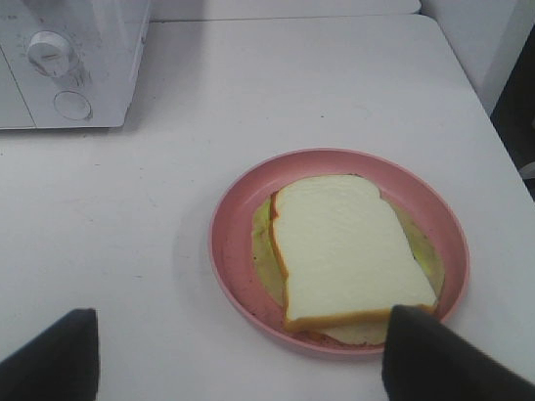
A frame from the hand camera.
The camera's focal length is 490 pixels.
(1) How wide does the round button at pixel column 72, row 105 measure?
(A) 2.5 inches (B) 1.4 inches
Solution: B
